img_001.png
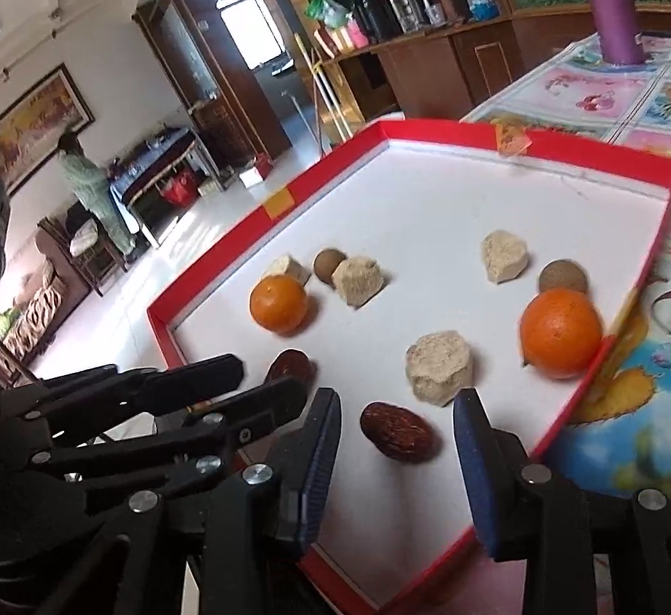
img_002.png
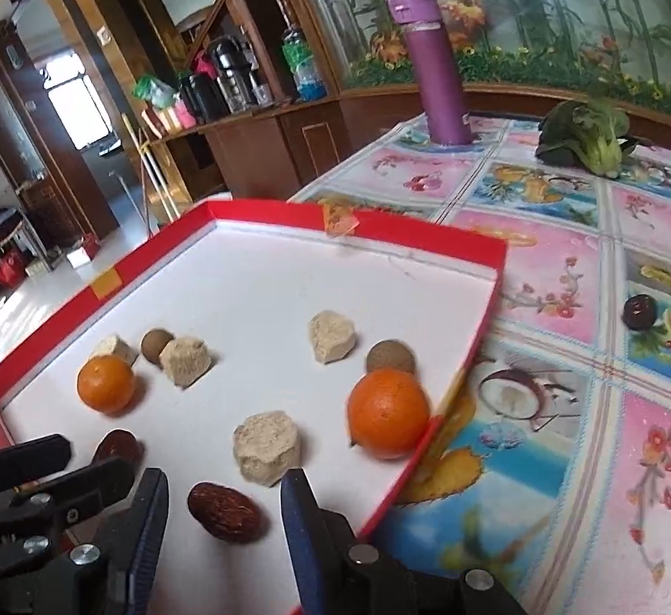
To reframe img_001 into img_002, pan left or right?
Right.
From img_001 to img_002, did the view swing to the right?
Yes.
